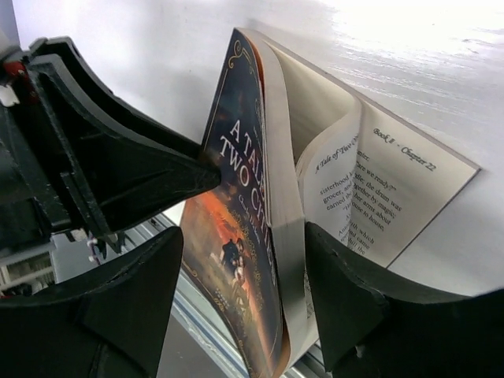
From where this photo was taken, how far away is the book?
~0.162 m
Need to know: does aligning with the book require a leftward move of the jaws?
no
